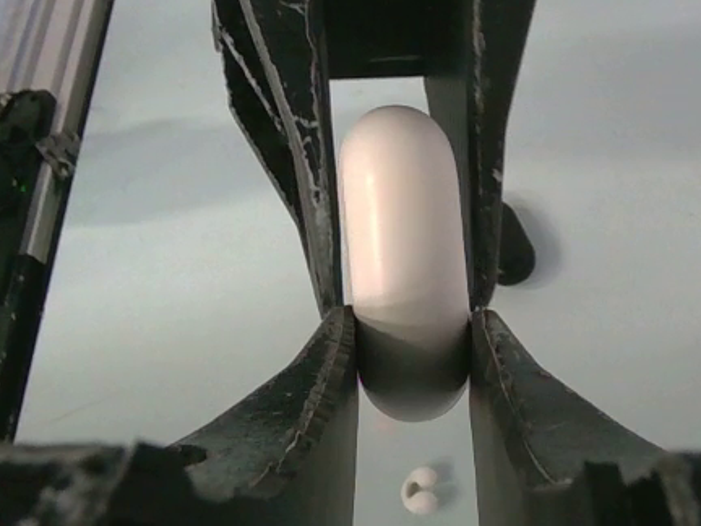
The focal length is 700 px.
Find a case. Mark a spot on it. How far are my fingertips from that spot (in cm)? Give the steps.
Where the fingertips would meet: at (418, 323), depth ≈ 14.9 cm
Case: at (406, 241), depth ≈ 13.5 cm
Forward = object depth - fingertip depth = 13.5 - 14.9 = -1.4 cm
Right of the fingertips ≈ -0.2 cm
Down from the fingertips ≈ -1.8 cm
Distance = √(forward² + right² + down²) = √((-1.4)² + (-0.2)² + (-1.8)²) = 2.3 cm
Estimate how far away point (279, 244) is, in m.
0.52
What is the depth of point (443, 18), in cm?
17.2
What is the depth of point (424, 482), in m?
0.43
